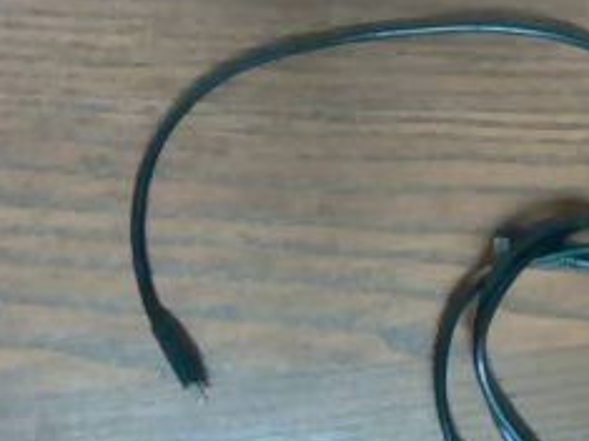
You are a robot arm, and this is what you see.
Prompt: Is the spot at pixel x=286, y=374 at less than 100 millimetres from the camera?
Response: no

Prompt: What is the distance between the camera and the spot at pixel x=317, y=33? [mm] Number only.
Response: 308

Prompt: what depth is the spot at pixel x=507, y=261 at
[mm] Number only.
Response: 299

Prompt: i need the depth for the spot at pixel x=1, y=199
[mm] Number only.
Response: 300

